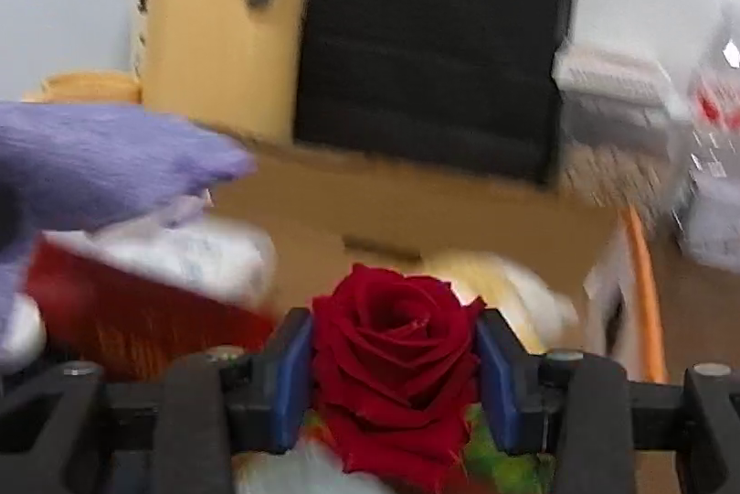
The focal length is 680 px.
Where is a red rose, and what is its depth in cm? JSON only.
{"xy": [395, 360], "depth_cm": 12.3}
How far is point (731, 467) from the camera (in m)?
0.064
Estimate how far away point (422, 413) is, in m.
0.124
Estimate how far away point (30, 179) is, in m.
0.171
